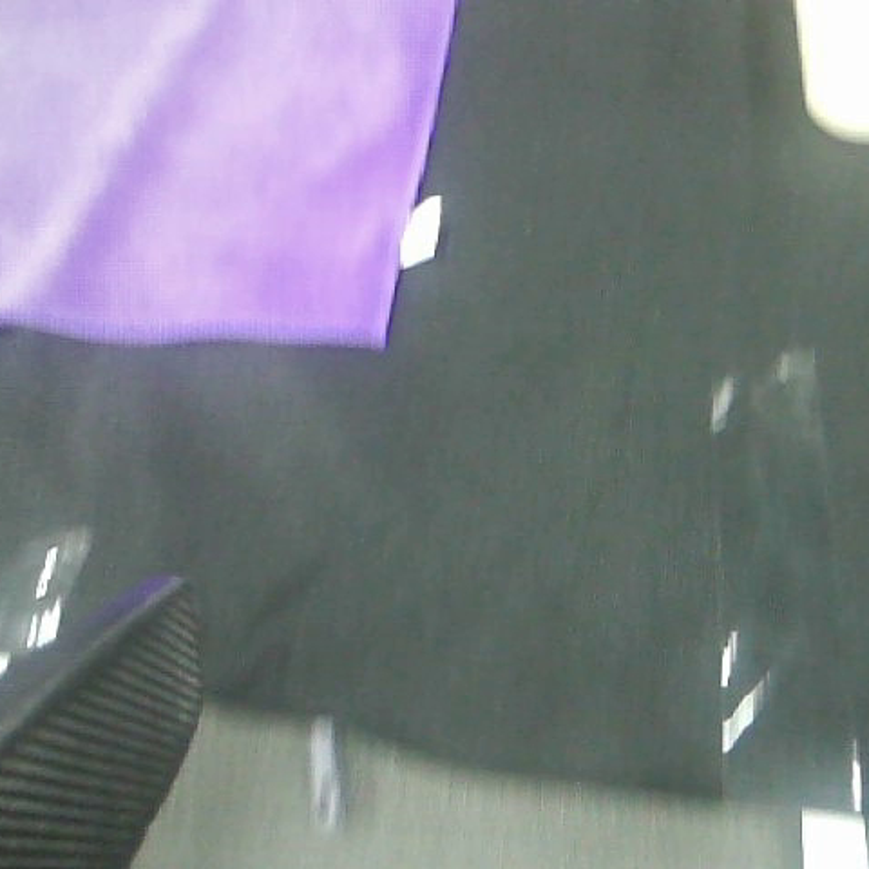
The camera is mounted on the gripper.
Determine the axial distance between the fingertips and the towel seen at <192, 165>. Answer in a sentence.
Projected onto the approach axis, the distance from the fingertips to the towel seen at <192, 165> comes to 38.9 cm.
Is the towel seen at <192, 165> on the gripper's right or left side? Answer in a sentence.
The lateral correction needed for the towel seen at <192, 165> is to the left.
